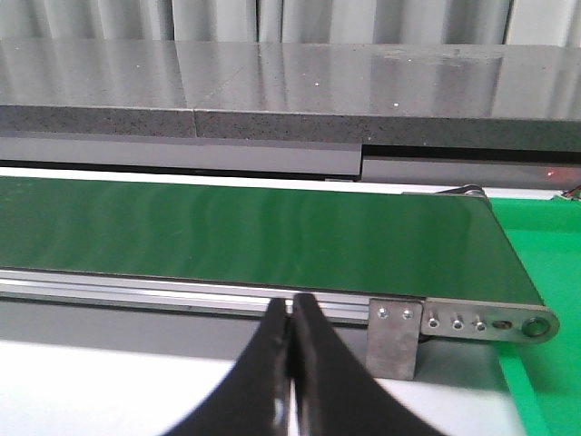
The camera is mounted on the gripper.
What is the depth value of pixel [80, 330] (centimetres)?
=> 36.8 cm
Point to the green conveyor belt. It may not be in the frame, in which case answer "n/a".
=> [255, 236]
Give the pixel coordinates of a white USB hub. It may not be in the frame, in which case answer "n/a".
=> n/a
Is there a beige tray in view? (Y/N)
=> N
